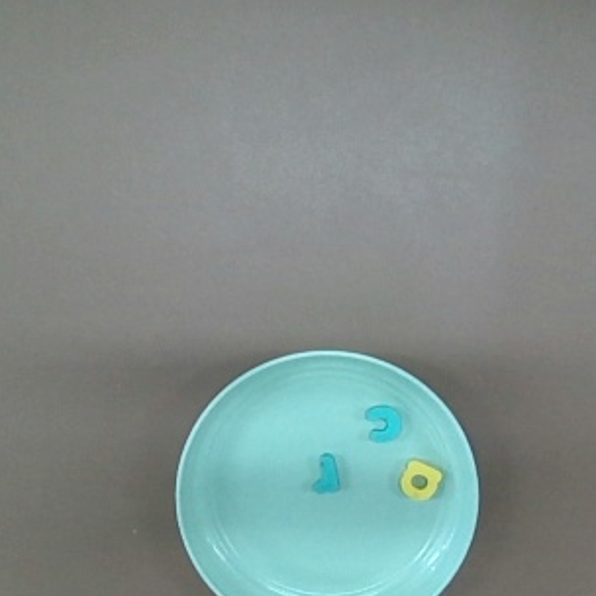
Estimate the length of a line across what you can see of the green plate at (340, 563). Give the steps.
True size ≈ 19.5 cm
Edges: (177, 496), (477, 496)
Size in the image = 477 - 177 = 300 px
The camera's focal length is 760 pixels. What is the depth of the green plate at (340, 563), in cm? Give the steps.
Distance from the camera = focal length · true size / size in the image = 760 · 19.5 / 300 = 49.4 cm
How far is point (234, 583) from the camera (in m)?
0.510
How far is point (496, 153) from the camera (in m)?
0.487
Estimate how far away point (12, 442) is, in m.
0.514
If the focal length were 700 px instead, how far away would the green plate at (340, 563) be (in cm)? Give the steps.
Distance from the camera = focal length · true size / size in the image = 700 · 19.5 / 300 = 45.5 cm
